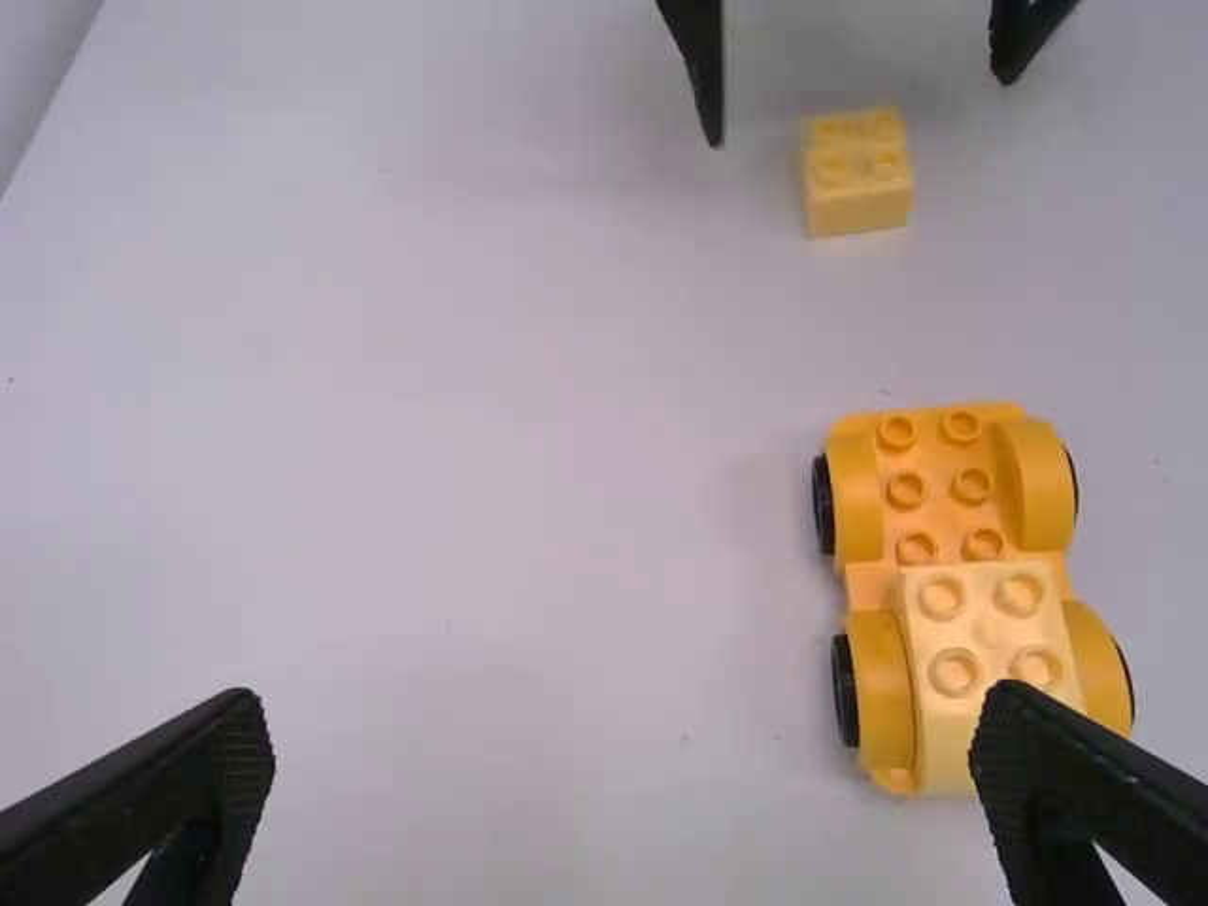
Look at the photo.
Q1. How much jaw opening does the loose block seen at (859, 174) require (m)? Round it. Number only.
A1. 0.03

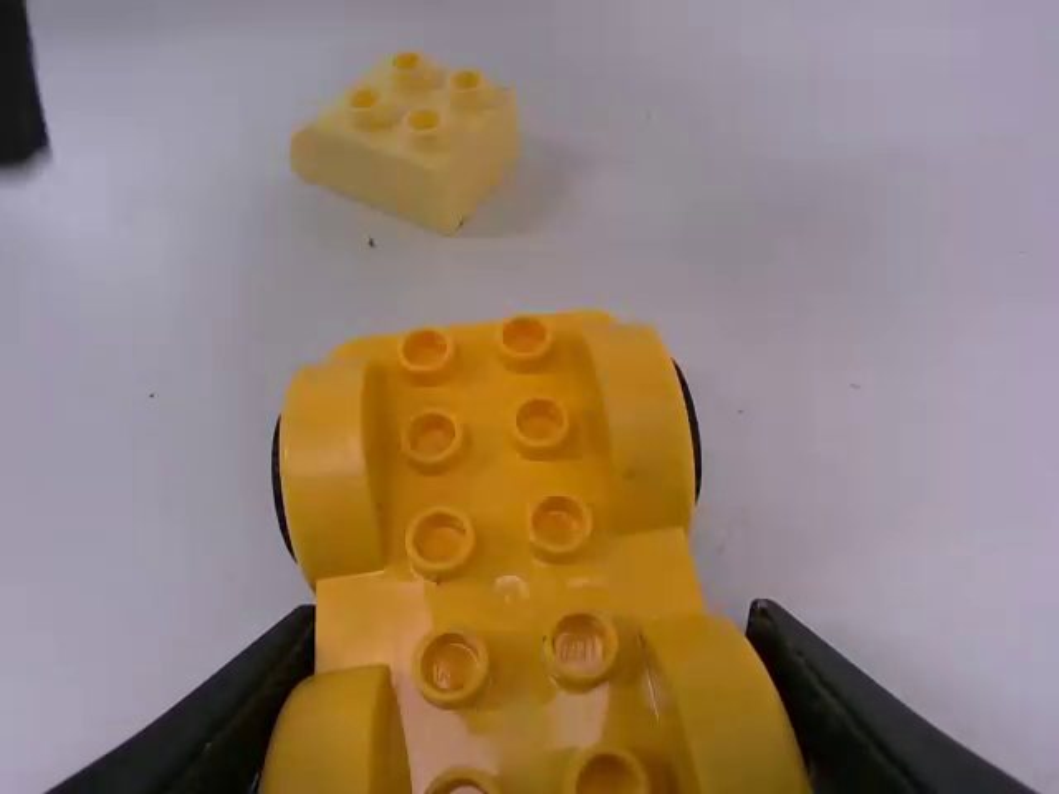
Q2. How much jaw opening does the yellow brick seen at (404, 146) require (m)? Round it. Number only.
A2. 0.04

